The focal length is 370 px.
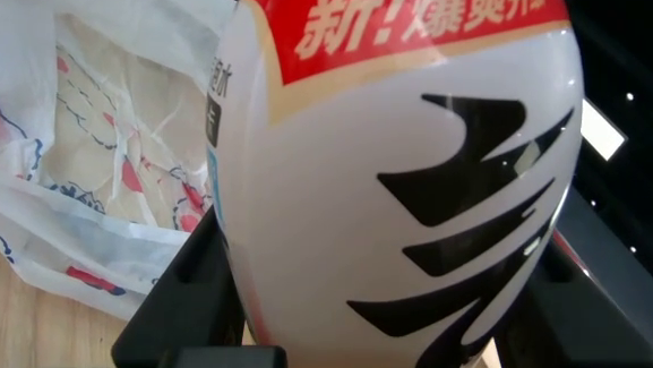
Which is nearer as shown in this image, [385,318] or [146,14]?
[385,318]

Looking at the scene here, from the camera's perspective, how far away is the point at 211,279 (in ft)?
0.266

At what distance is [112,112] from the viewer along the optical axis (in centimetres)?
29.8

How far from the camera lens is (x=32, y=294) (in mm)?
166

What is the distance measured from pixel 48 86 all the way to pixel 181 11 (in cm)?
14.0

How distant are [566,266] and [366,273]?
5.0 centimetres

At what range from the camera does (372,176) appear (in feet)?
0.188

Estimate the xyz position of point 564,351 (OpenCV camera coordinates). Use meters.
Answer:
(0.041, 0.029, 0.063)

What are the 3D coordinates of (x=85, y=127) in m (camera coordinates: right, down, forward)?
(-0.164, -0.039, 0.255)

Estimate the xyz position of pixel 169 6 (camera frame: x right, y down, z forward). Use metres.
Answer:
(-0.136, -0.154, 0.323)

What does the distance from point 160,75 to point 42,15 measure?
118 mm

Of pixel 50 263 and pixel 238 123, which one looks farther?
pixel 50 263

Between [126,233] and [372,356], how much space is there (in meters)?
0.187

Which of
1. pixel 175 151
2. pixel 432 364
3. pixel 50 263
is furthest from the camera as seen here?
pixel 175 151

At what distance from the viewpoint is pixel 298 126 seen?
5.7 centimetres

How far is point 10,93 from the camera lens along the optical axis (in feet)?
0.682

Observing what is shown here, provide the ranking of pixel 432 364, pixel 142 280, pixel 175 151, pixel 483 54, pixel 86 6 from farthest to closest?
pixel 175 151 > pixel 86 6 > pixel 142 280 > pixel 432 364 > pixel 483 54

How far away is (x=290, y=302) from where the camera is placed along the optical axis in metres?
0.070

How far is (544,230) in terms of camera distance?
0.068 meters

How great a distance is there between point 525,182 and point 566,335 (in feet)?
0.098

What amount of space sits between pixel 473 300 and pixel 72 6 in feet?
1.078

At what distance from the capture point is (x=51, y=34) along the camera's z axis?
0.268m

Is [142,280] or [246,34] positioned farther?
[142,280]
